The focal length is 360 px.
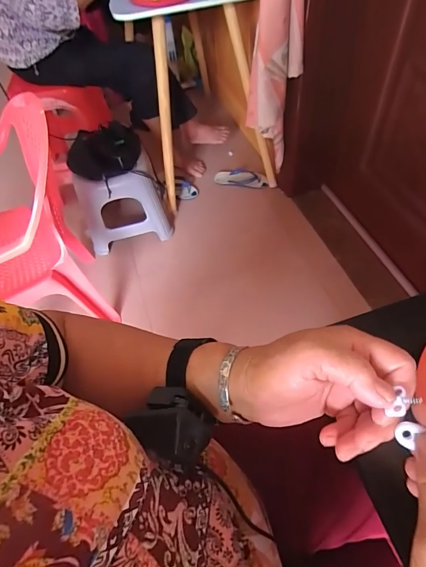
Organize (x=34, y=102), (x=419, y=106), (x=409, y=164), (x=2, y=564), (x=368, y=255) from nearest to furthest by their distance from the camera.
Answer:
1. (x=2, y=564)
2. (x=34, y=102)
3. (x=419, y=106)
4. (x=409, y=164)
5. (x=368, y=255)

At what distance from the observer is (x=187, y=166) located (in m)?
1.74

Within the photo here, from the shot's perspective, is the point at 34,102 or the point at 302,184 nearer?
the point at 34,102

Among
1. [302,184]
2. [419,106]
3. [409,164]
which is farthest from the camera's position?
[302,184]

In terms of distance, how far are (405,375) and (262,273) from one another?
115.0 centimetres

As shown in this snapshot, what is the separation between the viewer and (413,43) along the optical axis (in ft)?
2.81

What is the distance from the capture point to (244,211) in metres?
1.56

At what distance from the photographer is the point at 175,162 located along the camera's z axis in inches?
68.33

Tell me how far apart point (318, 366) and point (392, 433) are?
6.6 cm

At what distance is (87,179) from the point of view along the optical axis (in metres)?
1.22

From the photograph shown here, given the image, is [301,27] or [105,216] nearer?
[301,27]

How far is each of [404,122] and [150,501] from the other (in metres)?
1.21

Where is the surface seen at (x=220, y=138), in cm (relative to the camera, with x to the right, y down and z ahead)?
(4.1, -69.8, 168.1)

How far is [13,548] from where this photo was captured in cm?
16.7

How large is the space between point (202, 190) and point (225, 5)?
0.72 m

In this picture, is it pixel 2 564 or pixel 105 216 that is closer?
pixel 2 564

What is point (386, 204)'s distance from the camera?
4.248 feet

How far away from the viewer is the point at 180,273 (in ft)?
4.71

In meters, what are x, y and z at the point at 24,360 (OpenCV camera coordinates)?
(-0.131, 0.052, 0.265)

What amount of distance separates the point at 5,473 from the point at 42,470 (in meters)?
0.02

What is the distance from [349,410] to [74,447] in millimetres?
183

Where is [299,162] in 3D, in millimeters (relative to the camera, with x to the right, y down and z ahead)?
(348, -491, 1407)

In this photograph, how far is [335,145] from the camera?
1.29 metres
